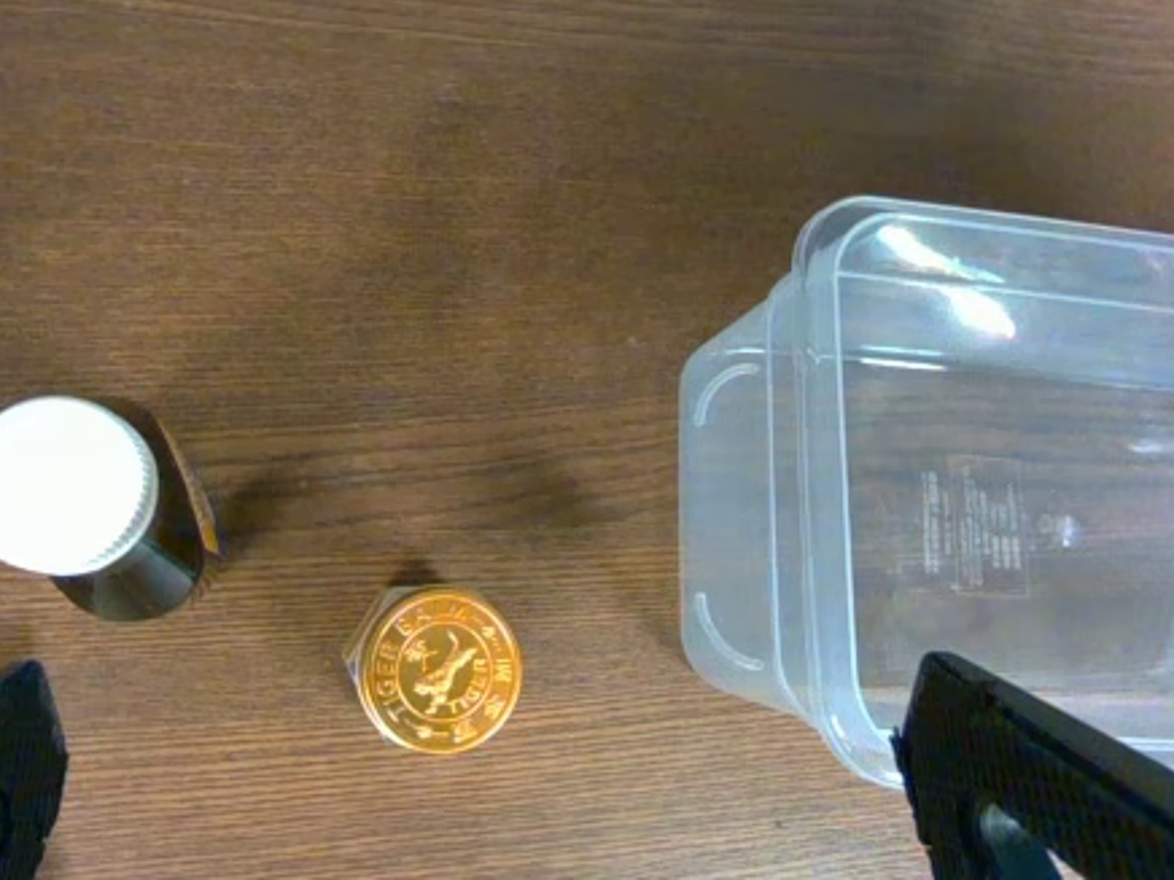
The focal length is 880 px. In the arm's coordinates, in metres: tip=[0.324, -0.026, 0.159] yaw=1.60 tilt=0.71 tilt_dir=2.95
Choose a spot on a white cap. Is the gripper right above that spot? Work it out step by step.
White cap: pixel (65, 496)
Where the gripper would land: (390, 653)
Offset right in the image: about -0.060 m
Offset up in the image: about 0.029 m
Image right, in the arm's axes = (cos(yaw), sin(yaw)) = (cos(1.60), sin(1.60)) = (-0.029, 1.000)
Image up, in the arm's axes = (-sin(yaw), cos(yaw)) = (-1.000, -0.029)
Move = offset right * image right + offset up * image up = -0.060 * (-0.029, 1.000) + 0.029 * (-1.000, -0.029) = (-0.027, -0.061) m
Goal = tip + move = (0.324, -0.026) + (-0.027, -0.061) = (0.297, -0.087) m
Length of the move = sqrt((-0.027)^2 + (-0.061)^2) = 0.067 m
Lined up (within 0.02 m)? 0.067 >= 0.02, so no
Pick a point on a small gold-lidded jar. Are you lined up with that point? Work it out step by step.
Small gold-lidded jar: pixel (432, 666)
Where the gripper would land: (390, 653)
Offset right in the image: about 0.010 m
Offset up in the image: about -0.002 m
Image right, in the arm's axes = (cos(yaw), sin(yaw)) = (cos(1.60), sin(1.60)) = (-0.029, 1.000)
Image up, in the arm's axes = (-sin(yaw), cos(yaw)) = (-1.000, -0.029)
Move = offset right * image right + offset up * image up = 0.010 * (-0.029, 1.000) + (-0.002) * (-1.000, -0.029) = (0.002, 0.010) m
Goal = tip + move = (0.324, -0.026) + (0.002, 0.010) = (0.326, -0.016) m
Length of the move = sqrt(0.002^2 + 0.010^2) = 0.010 m
Lined up (within 0.02 m)? 0.010 < 0.02, so yes
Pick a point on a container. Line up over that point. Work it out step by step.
Container: pixel (1027, 531)
Where the gripper would land: (390, 653)
Offset right in the image: about 0.231 m
Offset up in the image: about 0.039 m
Image right, in the arm's axes = (cos(yaw), sin(yaw)) = (cos(1.60), sin(1.60)) = (-0.029, 1.000)
Image up, in the arm's axes = (-sin(yaw), cos(yaw)) = (-1.000, -0.029)
Move = offset right * image right + offset up * image up = 0.231 * (-0.029, 1.000) + 0.039 * (-1.000, -0.029) = (-0.046, 0.230) m
Goal = tip + move = (0.324, -0.026) + (-0.046, 0.230) = (0.278, 0.204) m
Length of the move = sqrt((-0.046)^2 + 0.230^2) = 0.235 m
Lined up already (within 0.02 m)? 0.235 >= 0.02, so no
